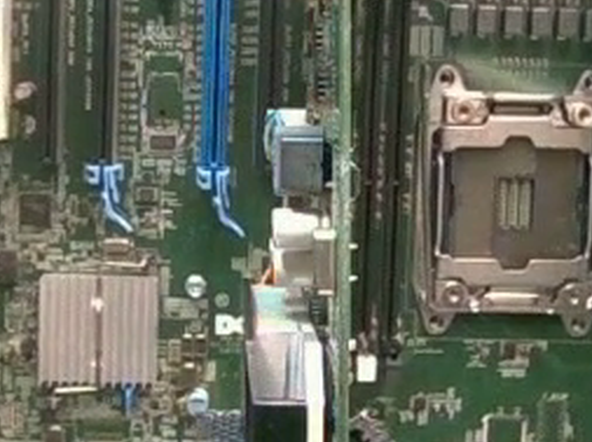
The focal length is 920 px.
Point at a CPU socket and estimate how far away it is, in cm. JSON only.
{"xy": [515, 164], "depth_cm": 35.0}
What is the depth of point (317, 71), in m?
0.346
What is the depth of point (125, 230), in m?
0.350
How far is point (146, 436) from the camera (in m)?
0.356
